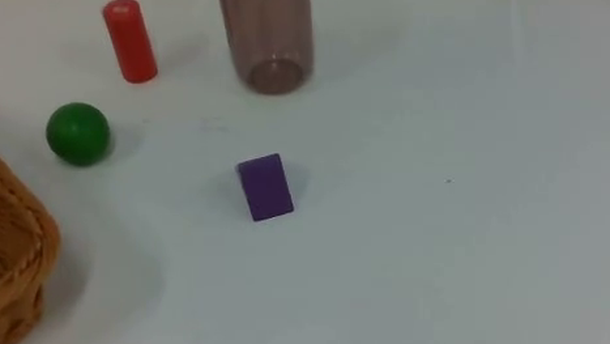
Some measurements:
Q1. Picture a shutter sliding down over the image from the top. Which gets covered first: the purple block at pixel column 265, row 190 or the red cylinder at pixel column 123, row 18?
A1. The red cylinder

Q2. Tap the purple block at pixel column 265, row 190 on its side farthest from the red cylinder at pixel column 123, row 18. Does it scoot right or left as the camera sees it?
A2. Left

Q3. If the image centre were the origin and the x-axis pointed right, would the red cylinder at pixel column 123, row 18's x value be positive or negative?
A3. Negative

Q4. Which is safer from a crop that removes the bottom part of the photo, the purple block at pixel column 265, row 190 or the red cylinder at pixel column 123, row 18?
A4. The red cylinder

